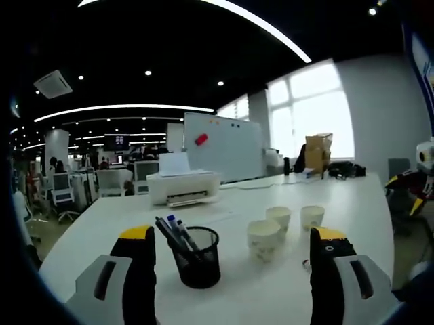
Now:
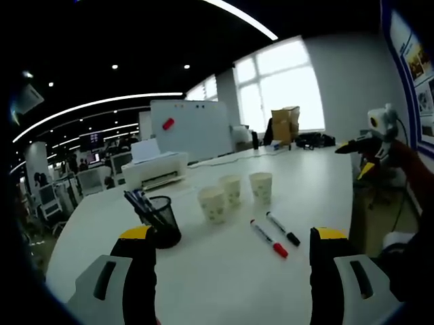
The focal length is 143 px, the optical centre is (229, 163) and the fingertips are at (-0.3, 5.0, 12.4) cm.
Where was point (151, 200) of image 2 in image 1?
[189, 231]
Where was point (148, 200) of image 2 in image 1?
[186, 231]
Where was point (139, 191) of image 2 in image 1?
[175, 218]
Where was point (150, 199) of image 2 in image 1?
[187, 229]
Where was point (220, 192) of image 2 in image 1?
[275, 230]
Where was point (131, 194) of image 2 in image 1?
[165, 222]
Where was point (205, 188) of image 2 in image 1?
[254, 222]
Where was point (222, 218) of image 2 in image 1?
[270, 257]
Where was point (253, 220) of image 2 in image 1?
[306, 261]
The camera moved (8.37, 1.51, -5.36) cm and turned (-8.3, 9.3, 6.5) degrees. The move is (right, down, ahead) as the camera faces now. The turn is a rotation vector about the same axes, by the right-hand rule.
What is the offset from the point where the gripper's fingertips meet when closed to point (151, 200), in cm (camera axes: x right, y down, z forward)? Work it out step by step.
Same point in image 1: (189, 231)
Lens distortion: too large to triangulate
Depth ≈ 30.2 cm
Right of the camera ≈ -18.8 cm
Down from the camera ≈ 9.1 cm
From the fingertips = (right, down, depth) - fingertips = (-18.8, 9.1, 30.2) - (-0.3, 5.0, 12.4) = (-18.5, 4.1, 17.8) cm
Would closing now pinch that exact spot? no
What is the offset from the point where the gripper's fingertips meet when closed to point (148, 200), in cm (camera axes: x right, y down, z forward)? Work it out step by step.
Same point in image 1: (186, 231)
Lens distortion: too large to triangulate
Depth ≈ 28.7 cm
Right of the camera ≈ -18.7 cm
Down from the camera ≈ 8.7 cm
From the fingertips = (right, down, depth) - fingertips = (-18.7, 8.7, 28.7) - (-0.3, 5.0, 12.4) = (-18.4, 3.7, 16.3) cm
Would closing now pinch that exact spot? no
